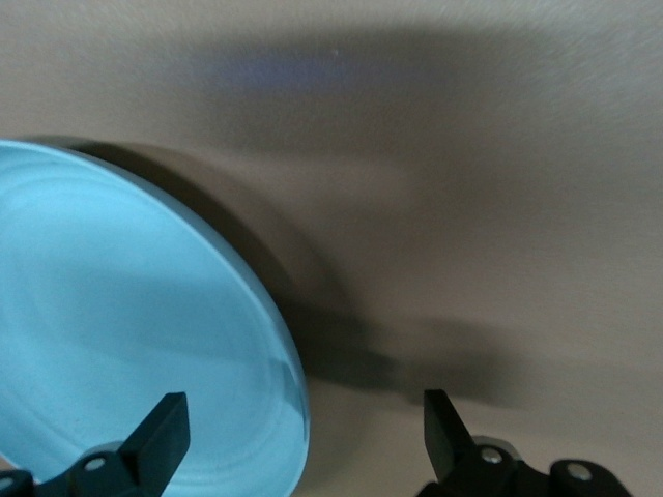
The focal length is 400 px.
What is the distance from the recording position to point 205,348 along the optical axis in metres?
0.173

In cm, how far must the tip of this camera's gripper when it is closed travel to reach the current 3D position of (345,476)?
5.8

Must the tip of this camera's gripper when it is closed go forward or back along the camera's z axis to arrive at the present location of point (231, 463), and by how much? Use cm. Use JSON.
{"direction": "forward", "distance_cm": 3.1}

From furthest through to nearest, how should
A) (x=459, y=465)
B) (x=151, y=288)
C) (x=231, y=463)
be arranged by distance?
(x=231, y=463), (x=151, y=288), (x=459, y=465)

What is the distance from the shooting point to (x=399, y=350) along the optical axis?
15.5cm

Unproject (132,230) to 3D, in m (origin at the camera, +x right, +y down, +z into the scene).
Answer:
(-0.079, -0.008, 0.156)

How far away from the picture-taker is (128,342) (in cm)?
18.3

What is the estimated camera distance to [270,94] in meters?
0.126

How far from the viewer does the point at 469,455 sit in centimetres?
10.5

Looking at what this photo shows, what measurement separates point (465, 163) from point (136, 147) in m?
0.115

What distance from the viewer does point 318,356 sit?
166mm

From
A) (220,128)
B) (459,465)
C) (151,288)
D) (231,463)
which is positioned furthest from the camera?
(231,463)

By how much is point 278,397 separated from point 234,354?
0.085 feet

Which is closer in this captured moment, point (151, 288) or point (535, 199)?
point (535, 199)

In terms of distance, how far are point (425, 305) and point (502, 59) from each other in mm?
81

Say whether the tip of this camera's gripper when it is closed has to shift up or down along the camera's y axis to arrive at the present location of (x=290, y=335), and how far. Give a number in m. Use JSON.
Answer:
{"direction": "up", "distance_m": 0.027}

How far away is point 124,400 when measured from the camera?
0.200m

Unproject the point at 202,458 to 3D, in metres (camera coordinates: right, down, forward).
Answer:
(-0.066, 0.104, 0.199)

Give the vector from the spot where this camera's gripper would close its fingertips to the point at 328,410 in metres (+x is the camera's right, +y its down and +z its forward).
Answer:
(0.009, 0.011, 0.013)

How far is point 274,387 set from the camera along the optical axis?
17.0 cm

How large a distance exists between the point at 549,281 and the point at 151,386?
0.178 m

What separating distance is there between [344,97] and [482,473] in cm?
10.9

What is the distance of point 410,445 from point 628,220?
4.78 inches

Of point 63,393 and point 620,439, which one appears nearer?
point 620,439

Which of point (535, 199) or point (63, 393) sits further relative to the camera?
point (63, 393)

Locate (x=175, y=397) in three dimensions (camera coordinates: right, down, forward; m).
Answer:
(-0.057, 0.053, 0.143)

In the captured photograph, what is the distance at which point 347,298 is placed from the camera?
0.495 ft
